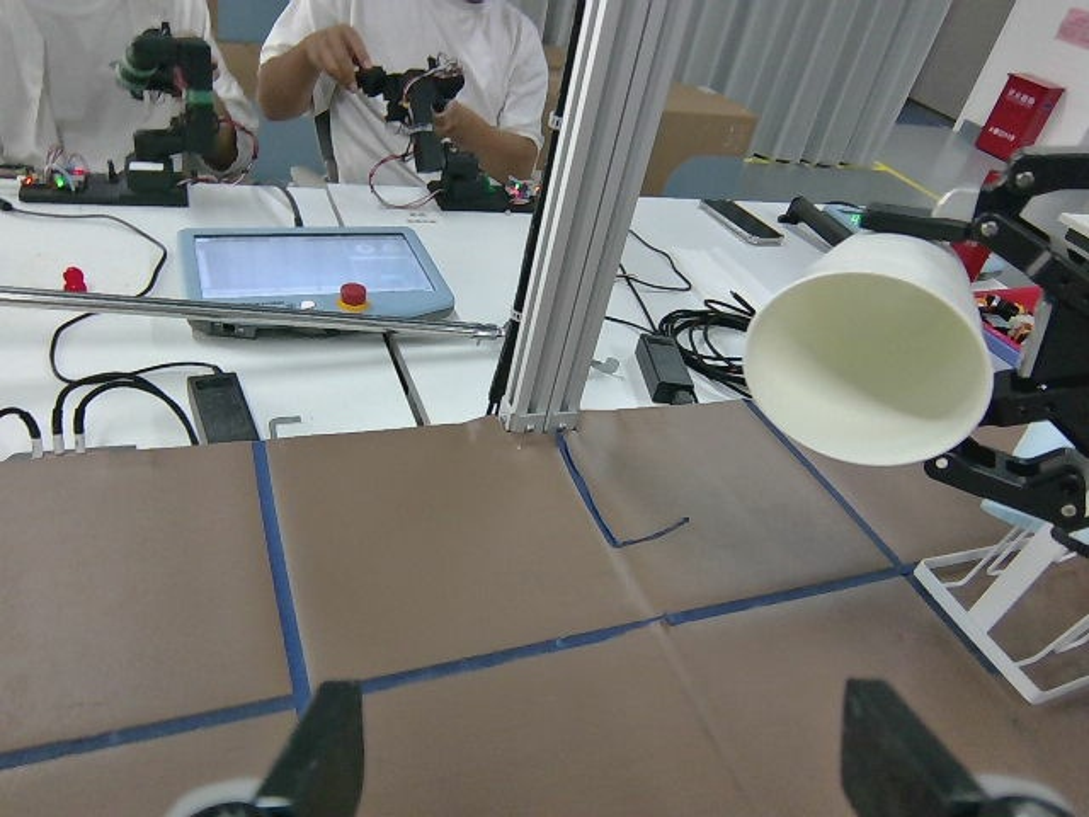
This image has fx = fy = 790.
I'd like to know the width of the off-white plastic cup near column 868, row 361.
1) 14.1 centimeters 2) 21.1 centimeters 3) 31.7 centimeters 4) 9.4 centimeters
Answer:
4) 9.4 centimeters
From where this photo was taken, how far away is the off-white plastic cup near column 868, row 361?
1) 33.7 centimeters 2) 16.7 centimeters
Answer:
1) 33.7 centimeters
